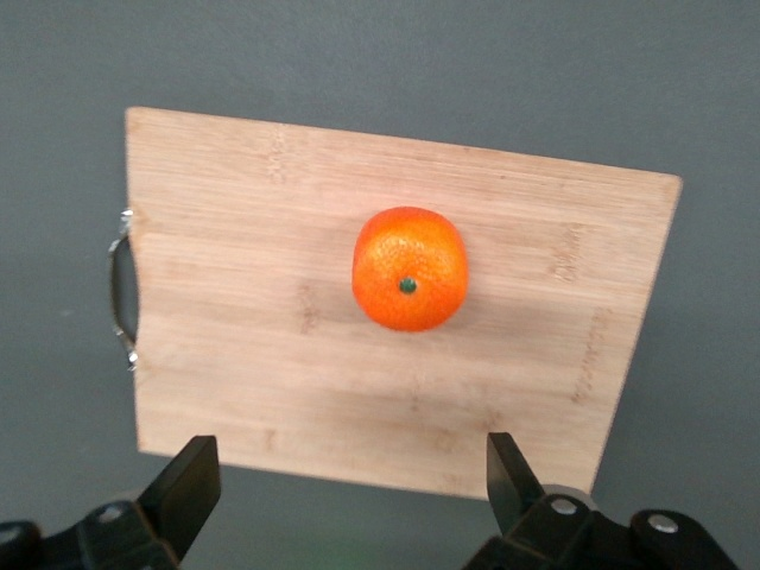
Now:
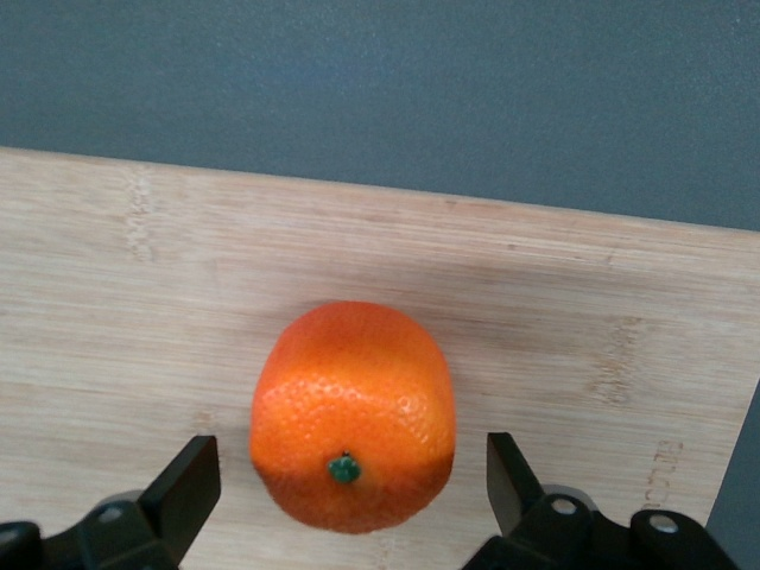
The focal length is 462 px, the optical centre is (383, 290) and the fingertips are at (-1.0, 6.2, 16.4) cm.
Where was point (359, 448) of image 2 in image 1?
[417, 274]
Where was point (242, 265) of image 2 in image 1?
[338, 187]
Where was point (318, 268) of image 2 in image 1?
[385, 189]
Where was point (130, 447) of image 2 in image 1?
[255, 309]
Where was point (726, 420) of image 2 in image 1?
[637, 294]
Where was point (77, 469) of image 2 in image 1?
[218, 324]
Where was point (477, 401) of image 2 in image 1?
[480, 278]
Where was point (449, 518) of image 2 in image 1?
[461, 360]
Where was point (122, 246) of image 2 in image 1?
[264, 174]
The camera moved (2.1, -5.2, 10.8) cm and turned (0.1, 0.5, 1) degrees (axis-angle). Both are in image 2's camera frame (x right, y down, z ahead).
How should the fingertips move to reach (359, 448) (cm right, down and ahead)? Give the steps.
Same point in image 1: (417, 274)
Lens distortion: small
Corrected for the turn = (417, 274) rotated by (-0.1, -0.5, -1) degrees = (413, 274)
Shift in y = 274 - 448 = -174 px
Pixels from centre = 274 - 290 = -16 px
Depth = (focal length * move down - pixels from centre * move ahead) / shift = (462 * (-5.2) - (-16) * 10.8) / (-174) = (-2402.4 - (-172.8)) / (-174) = -2229.6 / (-174) = 12.8 cm
Right of the camera = (x - centre x) * depth / focal length = (359 - 383) * 12.8 / 462 = -0.7 cm
Down from the camera = (y - centre y) * depth / focal length = (448 - 290) * 12.8 / 462 = 4.4 cm
From the fingertips = (right, down, depth) - fingertips = (-0.7, 4.4, 12.8) - (-1.0, 6.2, 16.4) = (0.3, -1.8, -3.6) cm
Would closing now pinch that exact spot? no
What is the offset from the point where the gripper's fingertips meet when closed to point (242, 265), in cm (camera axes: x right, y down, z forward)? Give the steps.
Same point in image 1: (338, 187)
Lens distortion: small
Corrected for the turn = (338, 187) rotated by (-0.1, -0.5, -1) degrees = (332, 189)
Shift in x = 332 - 242 = 90 px
Pixels from centre = 332 - 383 = -51 px
Depth = (focal length * move right - pixels from centre * move ahead) / shift = (462 * 2.1 - (-51) * 10.8) / 90 = (970.2 - (-550.8)) / 90 = 1521 / 90 = 16.9 cm
Right of the camera = (x - centre x) * depth / focal length = (242 - 383) * 16.9 / 462 = -5.2 cm
Down from the camera = (y - centre y) * depth / focal length = (265 - 290) * 16.9 / 462 = -0.9 cm
From the fingertips = (right, down, depth) - fingertips = (-5.2, -0.9, 16.9) - (-1.0, 6.2, 16.4) = (-4.2, -7.1, 0.5) cm
Would closing now pinch that exact spot? no
